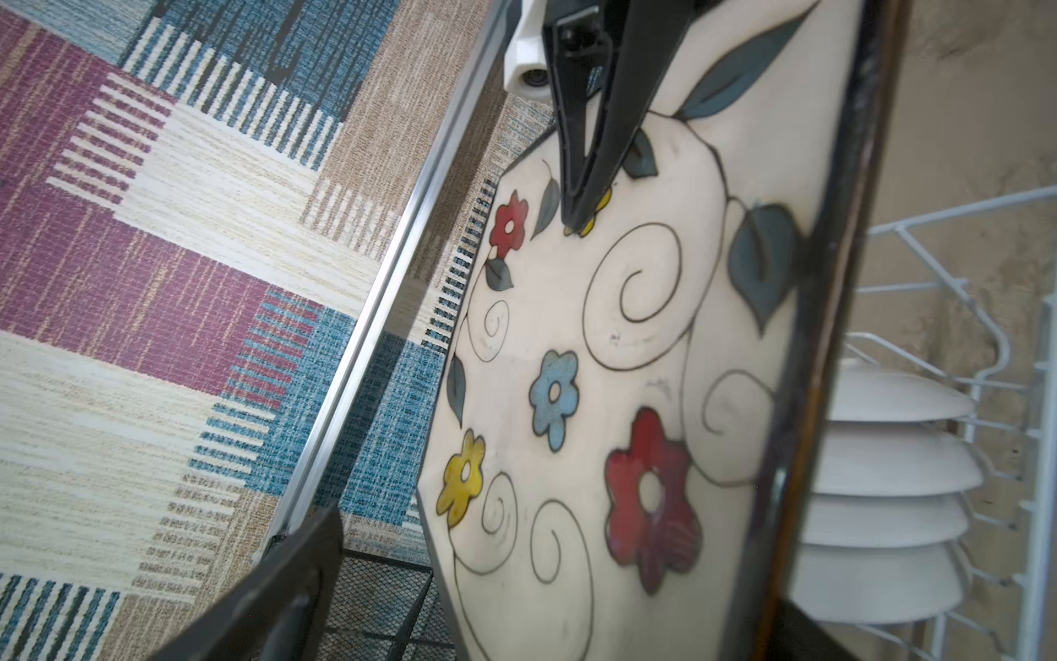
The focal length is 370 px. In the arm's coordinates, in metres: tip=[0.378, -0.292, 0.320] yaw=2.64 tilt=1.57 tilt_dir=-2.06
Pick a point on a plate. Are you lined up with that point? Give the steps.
Plate: at (853, 586)
Spot straight below the gripper: (597, 564)
Gap right in the image ≈ -0.001 m
Gap up in the image ≈ 0.029 m, after correcting for the viewing angle (in raw pixels, the point is below the landing spot)
Image right, in the arm's axes = (cos(yaw), sin(yaw)) = (cos(2.64), sin(2.64)) = (-0.877, 0.481)
Image up, in the arm's axes = (-sin(yaw), cos(yaw)) = (-0.481, -0.877)
Move = gap right × image right + gap up × image up = -0.001 × (-0.877, 0.481) + 0.029 × (-0.481, -0.877) = (-0.013, -0.026) m
Target = tip + move = (0.378, -0.292) + (-0.013, -0.026) = (0.365, -0.318) m
Length of the move = √((-0.013)² + (-0.026)²) = 0.029 m
Lined up (within 0.02 m)? 0.029 ≥ 0.02, so no
